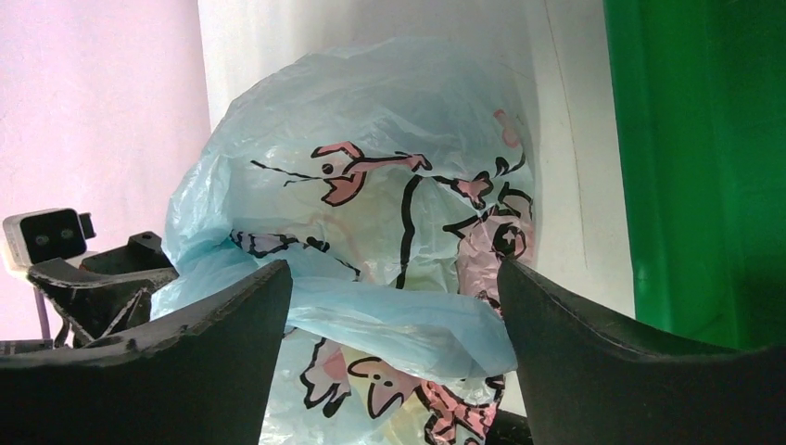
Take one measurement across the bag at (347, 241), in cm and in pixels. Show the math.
Actual size: about 19.3 cm
Endpoints: (164, 241), (534, 241)
Size in the image = 534 - 164 = 370 px
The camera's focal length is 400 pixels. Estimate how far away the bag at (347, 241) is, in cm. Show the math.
Distance = focal length * actual size / size in the image = 400 * 19.3 / 370 = 20.9 cm
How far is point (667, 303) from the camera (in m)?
0.133
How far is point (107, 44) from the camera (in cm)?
70.6
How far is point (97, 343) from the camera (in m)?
0.080
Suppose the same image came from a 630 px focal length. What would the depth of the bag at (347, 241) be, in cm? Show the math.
Distance = focal length * actual size / size in the image = 630 * 19.3 / 370 = 32.9 cm
